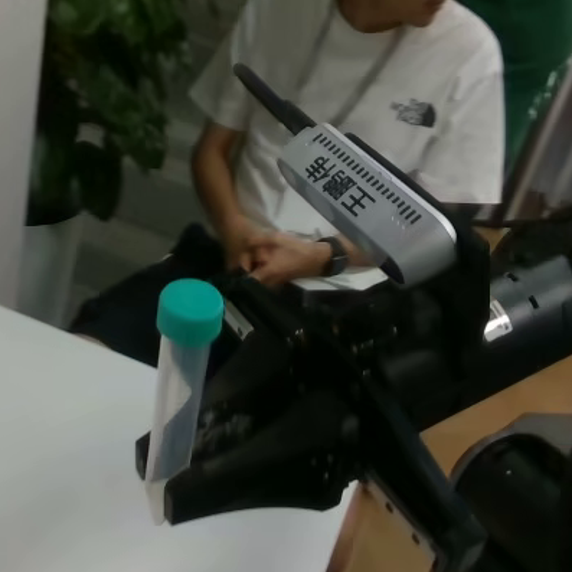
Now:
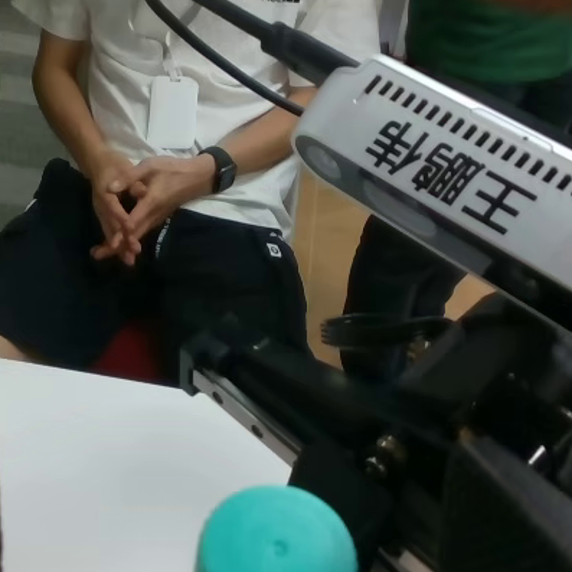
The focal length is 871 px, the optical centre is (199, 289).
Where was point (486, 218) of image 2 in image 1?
[350, 208]
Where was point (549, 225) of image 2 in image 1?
[377, 214]
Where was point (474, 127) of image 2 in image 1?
[358, 164]
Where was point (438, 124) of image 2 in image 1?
[342, 161]
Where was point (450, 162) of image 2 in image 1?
[341, 179]
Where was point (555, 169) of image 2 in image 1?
[388, 189]
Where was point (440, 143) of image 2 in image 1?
[339, 170]
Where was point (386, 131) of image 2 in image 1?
[317, 161]
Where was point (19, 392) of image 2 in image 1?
[118, 377]
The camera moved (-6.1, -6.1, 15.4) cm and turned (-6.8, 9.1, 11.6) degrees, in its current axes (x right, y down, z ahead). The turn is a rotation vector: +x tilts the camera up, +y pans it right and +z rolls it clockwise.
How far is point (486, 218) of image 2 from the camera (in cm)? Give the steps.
In image 1: (350, 208)
Lens distortion: small
Corrected for the turn = (350, 208) rotated by (6.8, -9.1, -11.6) degrees = (183, 89)
Shift in x = 183 − 486 = -303 px
Pixels from centre = 183 − 199 = -16 px
Depth = (focal length × move right − pixels from centre × move ahead) ÷ shift = (871 × (-6.1) − (-16) × 15.4) ÷ (-303) = (-5313.1 − (-246.4)) ÷ (-303) = -5066.7 ÷ (-303) = 16.7 cm
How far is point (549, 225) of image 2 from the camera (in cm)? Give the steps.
In image 1: (377, 214)
Lens distortion: small
Corrected for the turn = (377, 214) rotated by (6.8, -9.1, -11.6) degrees = (210, 90)
Shift in x = 210 − 549 = -339 px
Pixels from centre = 210 − 199 = 11 px
Depth = (focal length × move right − pixels from centre × move ahead) ÷ shift = (871 × (-6.1) − 11 × 15.4) ÷ (-339) = (-5313.1 − 169.4) ÷ (-339) = -5482.5 ÷ (-339) = 16.2 cm
